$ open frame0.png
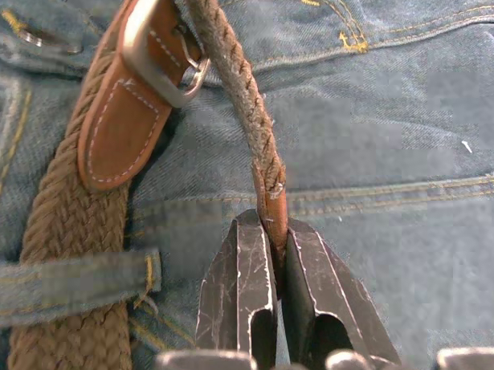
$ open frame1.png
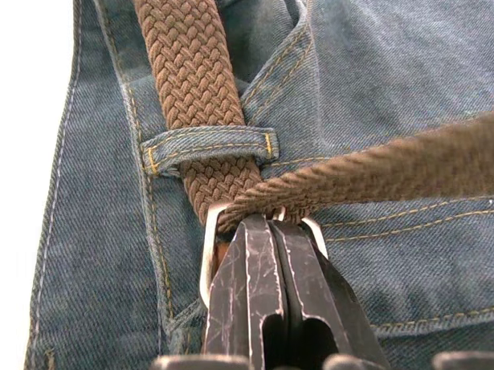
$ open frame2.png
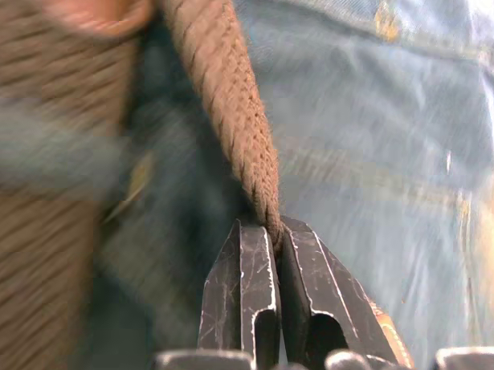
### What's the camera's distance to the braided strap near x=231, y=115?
Approximately 79 mm

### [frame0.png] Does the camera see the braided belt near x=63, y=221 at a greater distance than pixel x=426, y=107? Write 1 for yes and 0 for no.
0

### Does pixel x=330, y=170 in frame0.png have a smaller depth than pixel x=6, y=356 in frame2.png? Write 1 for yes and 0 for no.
0

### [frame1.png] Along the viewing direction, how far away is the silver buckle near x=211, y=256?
Approximately 92 mm

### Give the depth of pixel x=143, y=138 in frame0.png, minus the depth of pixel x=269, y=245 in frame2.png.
26 mm

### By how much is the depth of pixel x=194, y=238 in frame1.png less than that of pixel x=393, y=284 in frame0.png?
30 mm

